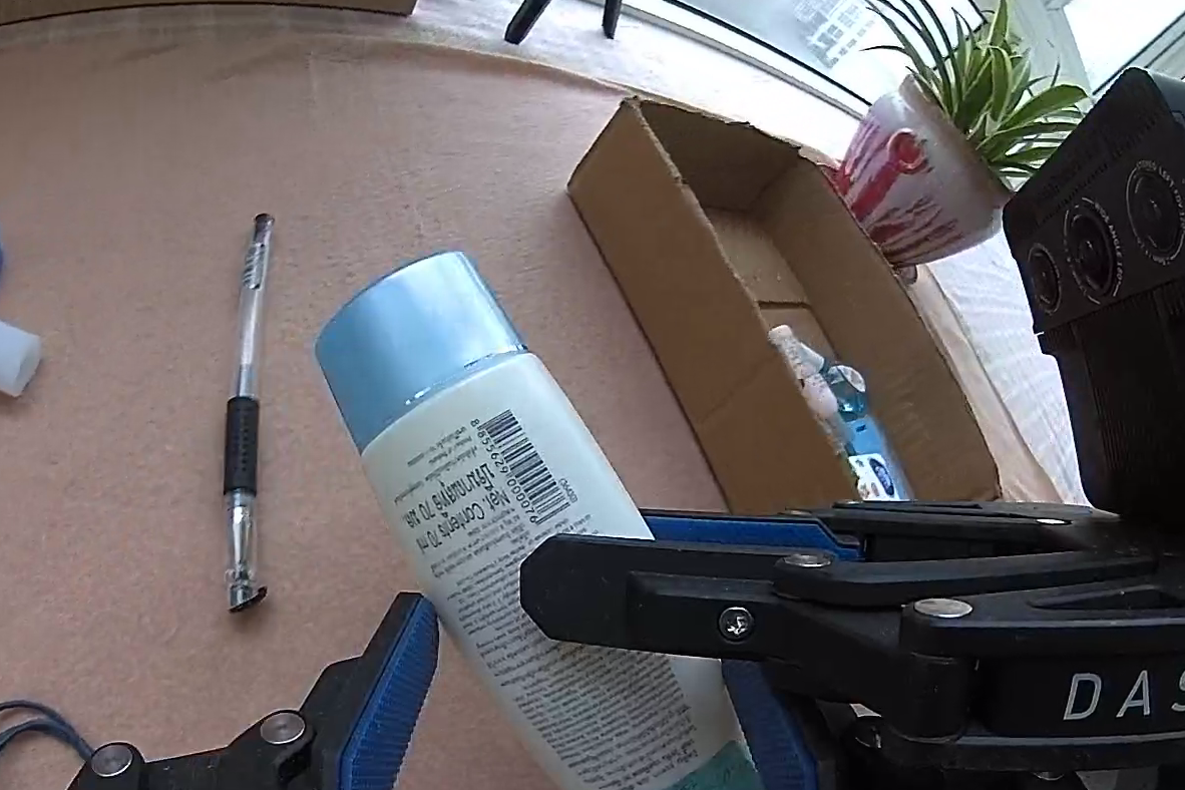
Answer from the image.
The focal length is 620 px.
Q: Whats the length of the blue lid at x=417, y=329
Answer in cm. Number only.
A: 4.2
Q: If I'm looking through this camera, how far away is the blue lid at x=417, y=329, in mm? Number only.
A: 123
